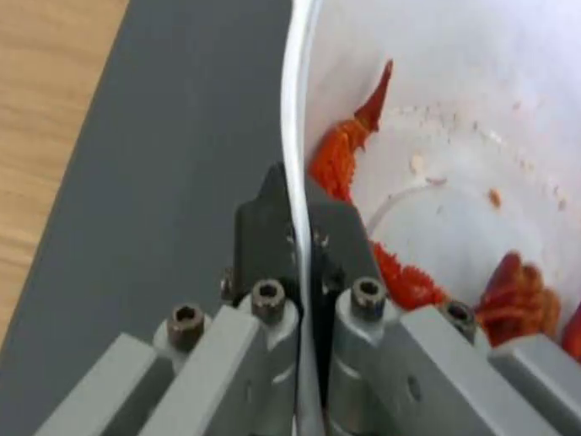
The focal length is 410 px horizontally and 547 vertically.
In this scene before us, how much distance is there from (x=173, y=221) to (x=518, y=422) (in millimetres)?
166

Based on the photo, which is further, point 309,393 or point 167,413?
point 309,393

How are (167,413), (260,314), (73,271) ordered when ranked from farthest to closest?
(73,271) → (260,314) → (167,413)

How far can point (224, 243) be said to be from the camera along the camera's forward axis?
0.667 ft

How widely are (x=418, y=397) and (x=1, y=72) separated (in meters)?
0.26

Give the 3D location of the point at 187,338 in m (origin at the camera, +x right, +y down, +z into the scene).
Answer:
(-0.024, 0.021, 0.094)

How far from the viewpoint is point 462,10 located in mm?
212

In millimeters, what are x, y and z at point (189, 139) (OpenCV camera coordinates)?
(-57, -32, 222)

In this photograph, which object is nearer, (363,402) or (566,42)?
(363,402)

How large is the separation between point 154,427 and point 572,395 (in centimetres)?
7.4

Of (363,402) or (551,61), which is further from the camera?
(551,61)

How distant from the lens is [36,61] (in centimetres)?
23.1

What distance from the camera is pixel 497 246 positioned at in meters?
0.23

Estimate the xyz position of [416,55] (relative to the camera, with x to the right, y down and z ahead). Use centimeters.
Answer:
(6.4, -6.3, 21.7)

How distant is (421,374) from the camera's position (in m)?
0.08

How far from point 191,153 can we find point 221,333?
0.15m

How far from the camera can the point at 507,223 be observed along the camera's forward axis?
0.23 m

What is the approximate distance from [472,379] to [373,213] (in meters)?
0.15

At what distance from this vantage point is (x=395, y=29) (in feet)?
0.68

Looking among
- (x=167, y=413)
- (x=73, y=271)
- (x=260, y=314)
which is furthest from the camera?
(x=73, y=271)

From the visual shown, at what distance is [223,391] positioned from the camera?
74mm

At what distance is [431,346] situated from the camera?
0.08 m

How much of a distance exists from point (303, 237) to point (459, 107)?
0.501ft
